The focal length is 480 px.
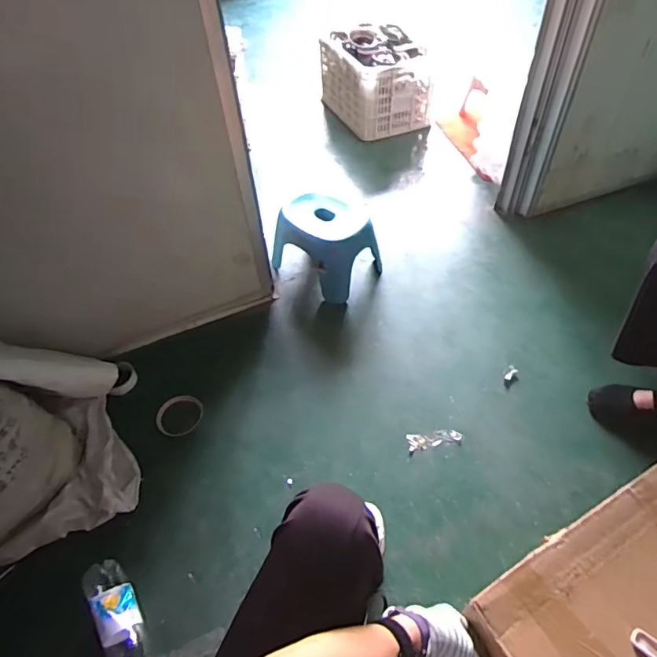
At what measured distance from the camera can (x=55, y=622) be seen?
989 mm

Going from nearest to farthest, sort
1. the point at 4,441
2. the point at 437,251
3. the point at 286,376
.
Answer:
the point at 4,441 → the point at 286,376 → the point at 437,251

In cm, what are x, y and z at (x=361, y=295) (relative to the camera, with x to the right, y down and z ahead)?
(9.4, -9.4, 134.5)

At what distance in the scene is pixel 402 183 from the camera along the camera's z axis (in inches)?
67.44

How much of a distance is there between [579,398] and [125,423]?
1.056 m

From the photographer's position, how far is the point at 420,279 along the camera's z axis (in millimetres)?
1369

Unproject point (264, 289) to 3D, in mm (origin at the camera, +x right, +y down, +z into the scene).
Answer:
(-173, -105, 1286)

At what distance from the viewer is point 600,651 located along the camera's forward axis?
0.561 metres

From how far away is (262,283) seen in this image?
127.6 cm

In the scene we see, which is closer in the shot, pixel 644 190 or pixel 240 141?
pixel 240 141

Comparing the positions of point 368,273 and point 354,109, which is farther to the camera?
point 354,109

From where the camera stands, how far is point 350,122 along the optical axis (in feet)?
6.061

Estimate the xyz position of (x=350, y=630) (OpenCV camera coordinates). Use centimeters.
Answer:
(2.2, 31.1, 49.1)

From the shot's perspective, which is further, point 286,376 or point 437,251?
point 437,251

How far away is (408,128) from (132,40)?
1.210 meters

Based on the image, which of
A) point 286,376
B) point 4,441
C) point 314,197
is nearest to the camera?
point 4,441

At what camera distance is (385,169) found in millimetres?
1815

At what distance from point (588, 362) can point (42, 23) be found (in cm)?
126.5

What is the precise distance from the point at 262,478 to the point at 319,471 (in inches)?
4.99

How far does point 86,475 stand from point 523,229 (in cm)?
142.6

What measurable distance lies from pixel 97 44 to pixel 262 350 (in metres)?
0.704

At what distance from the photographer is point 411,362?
1.205 meters

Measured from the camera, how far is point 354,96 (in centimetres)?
180.0
